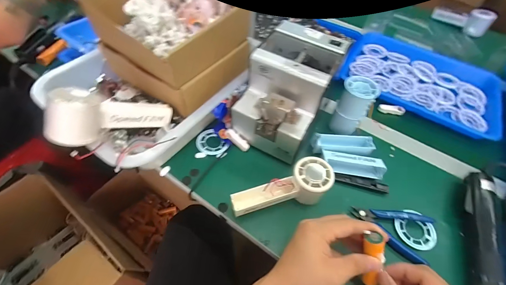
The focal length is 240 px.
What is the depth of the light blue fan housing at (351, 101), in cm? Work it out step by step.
Endpoints: (366, 77), (345, 134)
Real size ≈ 11.3 cm
Size in the image = sqrt((366 - 345)^2 + (134 - 77)^2) = 61 px
Depth = focal length * real size / size in the image = 240 * 11.3 / 61 = 44.5 cm
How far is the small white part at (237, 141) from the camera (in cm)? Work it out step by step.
Endpoints: (226, 130), (248, 149)
Real size ≈ 5.3 cm
Size in the image = sqrt((248 - 226)^2 + (149 - 130)^2) = 29 px
Depth = focal length * real size / size in the image = 240 * 5.3 / 29 = 43.9 cm
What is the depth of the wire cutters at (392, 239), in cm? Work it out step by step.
Endpoints: (354, 207), (421, 264)
Real size ≈ 13.2 cm
Size in the image = sqrt((421 - 354)^2 + (264 - 207)^2) = 88 px
Depth = focal length * real size / size in the image = 240 * 13.2 / 88 = 36.0 cm
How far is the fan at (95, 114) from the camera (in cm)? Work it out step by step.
Endpoints: (46, 102), (168, 124)
Real size ≈ 17.6 cm
Size in the image = sqrt((168 - 46)^2 + (124 - 102)^2) = 124 px
Depth = focal length * real size / size in the image = 240 * 17.6 / 124 = 34.1 cm
